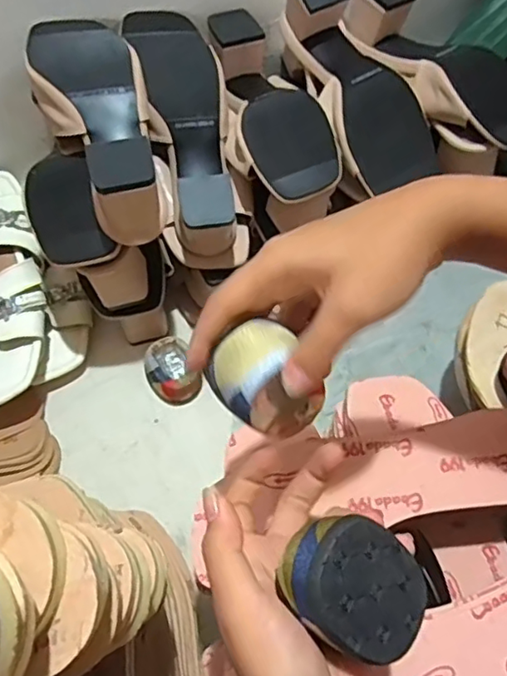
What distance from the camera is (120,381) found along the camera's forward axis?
2.020ft

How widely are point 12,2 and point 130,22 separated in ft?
0.347

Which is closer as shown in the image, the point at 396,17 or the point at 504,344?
the point at 504,344

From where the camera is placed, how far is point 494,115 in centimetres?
54.9

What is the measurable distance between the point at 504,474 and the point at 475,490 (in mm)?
23

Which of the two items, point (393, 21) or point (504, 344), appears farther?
point (393, 21)

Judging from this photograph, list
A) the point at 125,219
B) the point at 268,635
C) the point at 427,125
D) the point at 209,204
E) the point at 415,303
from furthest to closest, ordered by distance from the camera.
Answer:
the point at 415,303, the point at 427,125, the point at 209,204, the point at 125,219, the point at 268,635

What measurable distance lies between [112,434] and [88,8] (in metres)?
0.406

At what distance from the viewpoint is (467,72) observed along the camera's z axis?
563 millimetres

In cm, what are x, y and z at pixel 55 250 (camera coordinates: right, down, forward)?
(-16.4, -7.2, 49.5)

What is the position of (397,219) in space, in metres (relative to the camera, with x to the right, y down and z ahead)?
(0.061, -0.050, 0.253)

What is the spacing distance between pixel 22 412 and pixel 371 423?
1.129 ft

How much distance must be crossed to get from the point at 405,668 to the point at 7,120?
0.619 meters

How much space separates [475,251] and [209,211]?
29.6cm

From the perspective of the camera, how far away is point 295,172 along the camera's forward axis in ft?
1.715

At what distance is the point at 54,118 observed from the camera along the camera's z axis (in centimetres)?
51.3

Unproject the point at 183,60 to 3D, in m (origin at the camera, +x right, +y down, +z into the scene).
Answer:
(-0.066, -0.260, 0.567)

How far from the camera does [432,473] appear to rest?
14.91 inches

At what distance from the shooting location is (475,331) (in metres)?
0.486

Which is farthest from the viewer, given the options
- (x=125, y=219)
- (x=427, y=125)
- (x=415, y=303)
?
(x=415, y=303)

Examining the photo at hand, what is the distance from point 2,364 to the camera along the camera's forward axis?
571 mm

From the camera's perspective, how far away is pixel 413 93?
1.878 feet

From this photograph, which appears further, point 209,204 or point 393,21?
point 393,21
